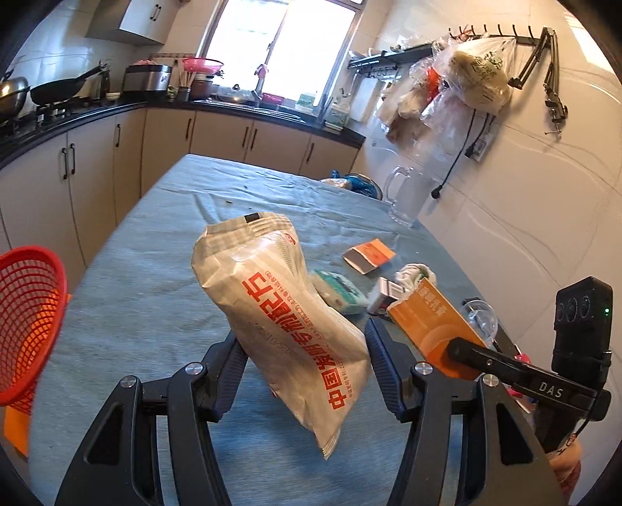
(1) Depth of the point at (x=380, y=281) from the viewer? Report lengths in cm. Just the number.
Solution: 28.6
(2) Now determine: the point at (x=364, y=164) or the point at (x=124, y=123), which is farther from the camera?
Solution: point at (x=364, y=164)
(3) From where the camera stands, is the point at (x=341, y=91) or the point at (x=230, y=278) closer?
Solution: point at (x=230, y=278)
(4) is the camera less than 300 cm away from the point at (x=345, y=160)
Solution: Yes.
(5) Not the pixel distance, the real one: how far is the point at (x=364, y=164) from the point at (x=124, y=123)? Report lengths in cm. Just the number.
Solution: 145.5
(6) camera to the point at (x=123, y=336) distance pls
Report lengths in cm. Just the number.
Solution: 14.7
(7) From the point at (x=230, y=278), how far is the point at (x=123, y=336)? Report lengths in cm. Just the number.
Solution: 15.7
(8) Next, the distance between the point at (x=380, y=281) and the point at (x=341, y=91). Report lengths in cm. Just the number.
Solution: 189.4
